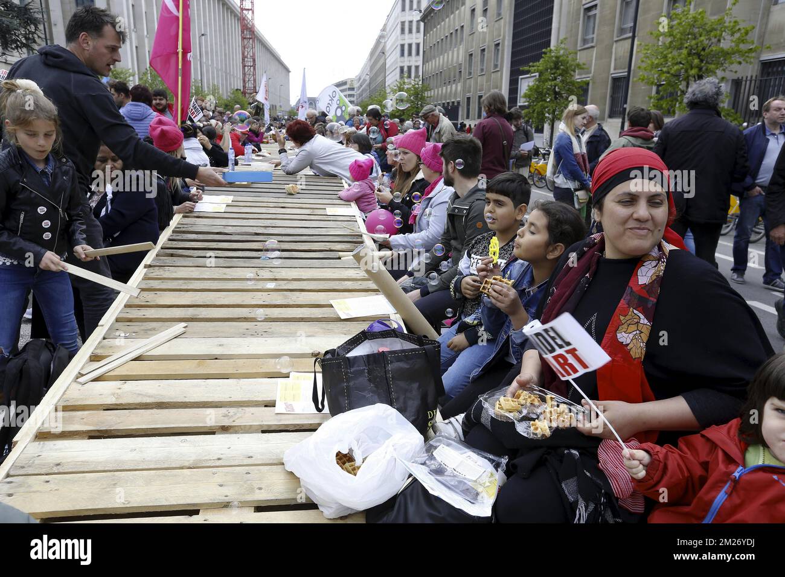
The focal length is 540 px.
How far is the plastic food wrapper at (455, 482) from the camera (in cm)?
177.7
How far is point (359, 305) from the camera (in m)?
3.148
